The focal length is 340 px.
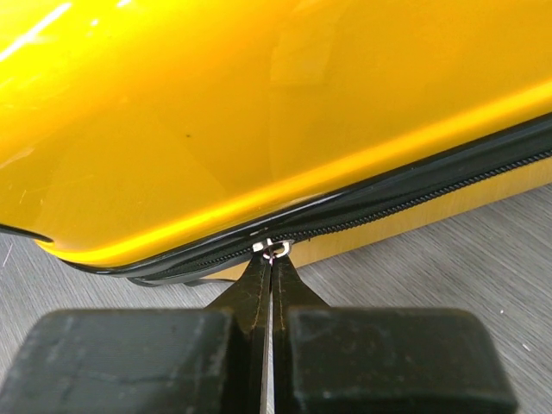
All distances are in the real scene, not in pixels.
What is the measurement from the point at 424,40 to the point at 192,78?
0.169 ft

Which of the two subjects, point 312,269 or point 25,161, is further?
point 312,269

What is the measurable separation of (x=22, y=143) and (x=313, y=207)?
0.082 m

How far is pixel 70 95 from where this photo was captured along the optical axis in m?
0.071

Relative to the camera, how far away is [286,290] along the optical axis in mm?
94

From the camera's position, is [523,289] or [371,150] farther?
[523,289]

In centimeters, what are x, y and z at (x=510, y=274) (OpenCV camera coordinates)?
(13.9, 4.0, 19.9)

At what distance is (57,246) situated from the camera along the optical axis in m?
0.117

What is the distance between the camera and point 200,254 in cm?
12.6

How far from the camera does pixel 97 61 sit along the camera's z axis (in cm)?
6.7

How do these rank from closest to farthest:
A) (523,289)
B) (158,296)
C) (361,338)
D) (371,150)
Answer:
(361,338) → (371,150) → (523,289) → (158,296)

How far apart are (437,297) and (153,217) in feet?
0.586

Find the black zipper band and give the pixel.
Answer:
(414,203)

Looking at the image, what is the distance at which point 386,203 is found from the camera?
11.8 cm

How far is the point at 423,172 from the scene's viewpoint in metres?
0.107

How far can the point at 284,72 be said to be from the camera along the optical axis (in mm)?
75

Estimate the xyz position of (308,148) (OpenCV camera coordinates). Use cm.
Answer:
(0.9, -1.7, 9.8)

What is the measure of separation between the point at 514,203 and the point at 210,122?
20.8cm
